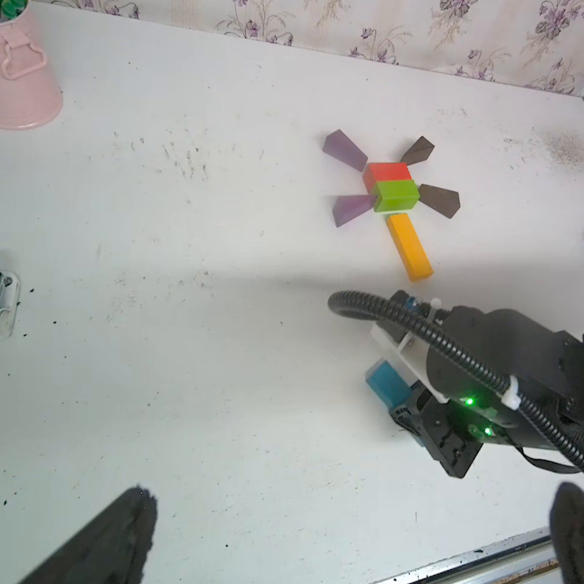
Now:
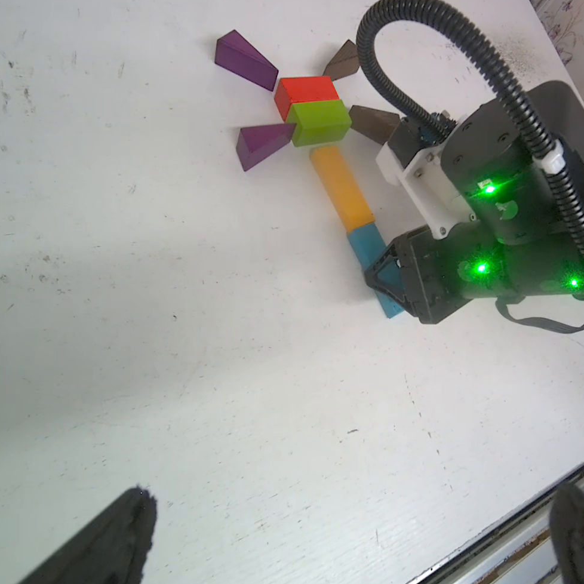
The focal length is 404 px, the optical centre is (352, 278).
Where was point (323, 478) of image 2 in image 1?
[377, 460]
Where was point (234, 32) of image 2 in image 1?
[339, 131]
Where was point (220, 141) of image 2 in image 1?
[321, 205]
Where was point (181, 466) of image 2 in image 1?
[276, 427]
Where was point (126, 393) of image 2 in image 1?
[246, 370]
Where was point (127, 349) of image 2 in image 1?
[249, 340]
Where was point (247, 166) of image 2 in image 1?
[339, 224]
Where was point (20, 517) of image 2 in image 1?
[176, 437]
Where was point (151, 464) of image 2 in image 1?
[257, 421]
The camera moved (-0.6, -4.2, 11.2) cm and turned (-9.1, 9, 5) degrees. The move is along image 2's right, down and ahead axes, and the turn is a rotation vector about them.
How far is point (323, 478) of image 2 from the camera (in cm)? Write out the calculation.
Same point in image 1: (377, 460)
Lens distortion: small, but non-square pixels can throw off triangulation
Depth ≈ 32.2 cm
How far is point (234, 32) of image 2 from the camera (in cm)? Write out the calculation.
Same point in image 1: (339, 131)
Lens distortion: small, but non-square pixels can throw off triangulation
Depth ≈ 40.6 cm
